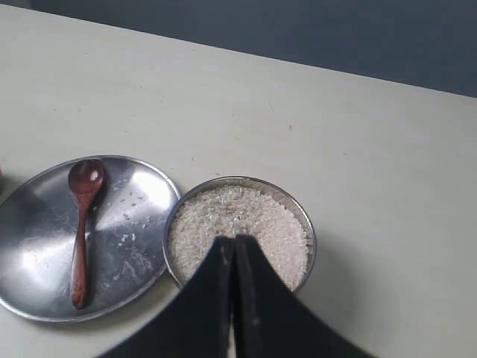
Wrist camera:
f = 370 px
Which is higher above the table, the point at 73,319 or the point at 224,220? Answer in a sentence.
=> The one that's higher is the point at 224,220.
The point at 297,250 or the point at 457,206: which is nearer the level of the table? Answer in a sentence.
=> Of the point at 297,250 and the point at 457,206, the point at 457,206 is lower.
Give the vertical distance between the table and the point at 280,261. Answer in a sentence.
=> Relative to the table, the height of the point at 280,261 is 5.4 cm.
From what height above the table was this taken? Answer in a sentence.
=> The camera is 35.0 cm above the table.
